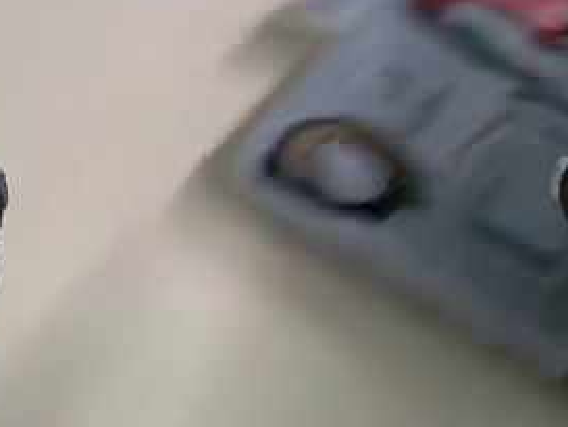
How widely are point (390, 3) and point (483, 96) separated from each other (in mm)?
53

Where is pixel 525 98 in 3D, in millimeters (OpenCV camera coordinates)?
(84, -40, 291)

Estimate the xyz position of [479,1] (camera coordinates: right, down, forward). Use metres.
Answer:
(0.075, -0.082, 0.317)

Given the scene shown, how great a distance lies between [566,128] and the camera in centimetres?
28.5

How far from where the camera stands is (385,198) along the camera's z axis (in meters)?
0.25

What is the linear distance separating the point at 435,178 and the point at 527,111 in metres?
0.05

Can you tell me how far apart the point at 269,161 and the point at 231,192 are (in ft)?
0.05

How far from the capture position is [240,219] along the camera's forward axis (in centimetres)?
24.5

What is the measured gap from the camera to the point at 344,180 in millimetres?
248

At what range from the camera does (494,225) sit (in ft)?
0.82

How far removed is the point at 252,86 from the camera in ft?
0.92

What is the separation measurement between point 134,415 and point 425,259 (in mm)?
89

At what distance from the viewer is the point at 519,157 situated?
272 mm

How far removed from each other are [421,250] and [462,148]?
0.05 meters

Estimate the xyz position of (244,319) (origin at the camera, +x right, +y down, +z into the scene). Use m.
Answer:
(-0.011, 0.028, 0.225)

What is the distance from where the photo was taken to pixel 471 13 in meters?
0.31

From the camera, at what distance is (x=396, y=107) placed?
0.28 m

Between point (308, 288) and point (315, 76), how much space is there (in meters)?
0.08
